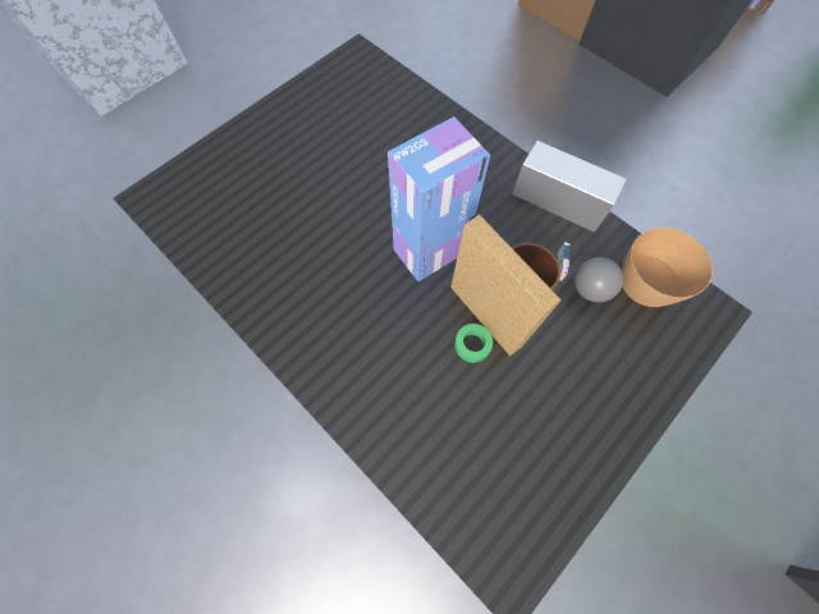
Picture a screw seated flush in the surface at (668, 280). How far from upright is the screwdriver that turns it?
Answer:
0°
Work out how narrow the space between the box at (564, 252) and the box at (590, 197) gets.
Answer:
6.8 cm
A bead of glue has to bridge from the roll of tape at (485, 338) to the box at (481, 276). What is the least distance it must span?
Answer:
0.6 cm
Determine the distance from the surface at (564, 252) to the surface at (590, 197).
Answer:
9.2 cm
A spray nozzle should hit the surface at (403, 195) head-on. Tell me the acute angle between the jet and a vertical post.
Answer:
90°
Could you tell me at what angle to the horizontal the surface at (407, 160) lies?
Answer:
1°
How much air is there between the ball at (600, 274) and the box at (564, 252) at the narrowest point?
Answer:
1.4 cm
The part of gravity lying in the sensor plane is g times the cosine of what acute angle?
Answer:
68°
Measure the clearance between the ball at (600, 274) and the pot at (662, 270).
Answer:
0.9 cm
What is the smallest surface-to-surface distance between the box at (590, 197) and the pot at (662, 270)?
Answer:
5.7 cm
